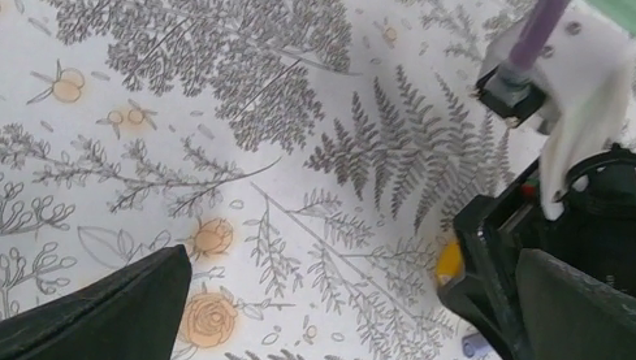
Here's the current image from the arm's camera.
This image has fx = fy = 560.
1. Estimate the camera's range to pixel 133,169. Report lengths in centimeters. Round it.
approximately 26 cm
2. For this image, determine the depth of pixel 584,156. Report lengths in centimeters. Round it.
approximately 23 cm
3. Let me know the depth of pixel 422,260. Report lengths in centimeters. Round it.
approximately 33 cm
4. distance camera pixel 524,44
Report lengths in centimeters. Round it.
approximately 20 cm
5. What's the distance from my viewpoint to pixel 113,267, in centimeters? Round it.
approximately 26 cm
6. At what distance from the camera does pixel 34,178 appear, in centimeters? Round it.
approximately 24 cm
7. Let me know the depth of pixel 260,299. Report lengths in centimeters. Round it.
approximately 29 cm
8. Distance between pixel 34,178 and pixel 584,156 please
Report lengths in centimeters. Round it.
approximately 23 cm
